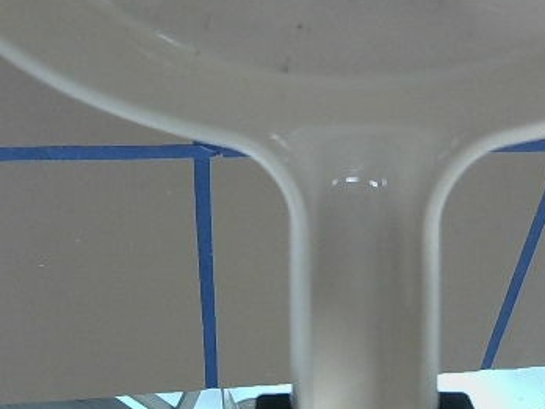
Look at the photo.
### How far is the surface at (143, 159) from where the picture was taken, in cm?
45

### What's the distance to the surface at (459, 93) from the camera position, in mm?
182

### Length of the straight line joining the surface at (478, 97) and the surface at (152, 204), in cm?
32

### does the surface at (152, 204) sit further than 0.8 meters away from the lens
no

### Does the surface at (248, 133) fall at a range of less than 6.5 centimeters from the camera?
no

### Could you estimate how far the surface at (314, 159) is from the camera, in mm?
154

